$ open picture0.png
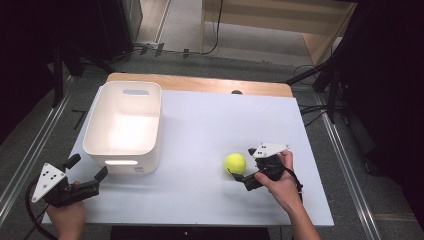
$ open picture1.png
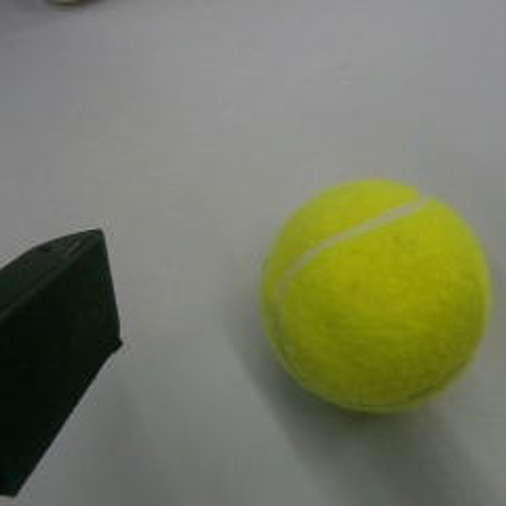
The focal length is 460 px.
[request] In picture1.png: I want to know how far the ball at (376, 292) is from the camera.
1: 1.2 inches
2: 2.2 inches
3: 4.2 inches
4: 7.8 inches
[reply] 3
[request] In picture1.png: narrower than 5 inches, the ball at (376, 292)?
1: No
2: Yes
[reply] 2
